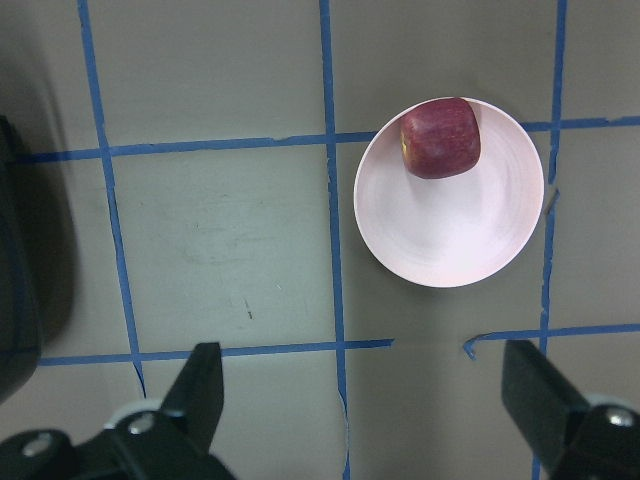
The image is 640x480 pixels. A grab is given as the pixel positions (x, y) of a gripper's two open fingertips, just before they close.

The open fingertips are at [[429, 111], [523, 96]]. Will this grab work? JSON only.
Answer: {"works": false, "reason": "finger_hits_object"}

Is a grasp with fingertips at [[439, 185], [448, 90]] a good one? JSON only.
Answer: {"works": true}

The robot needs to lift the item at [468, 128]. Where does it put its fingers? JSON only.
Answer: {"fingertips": [[390, 149], [482, 130]]}

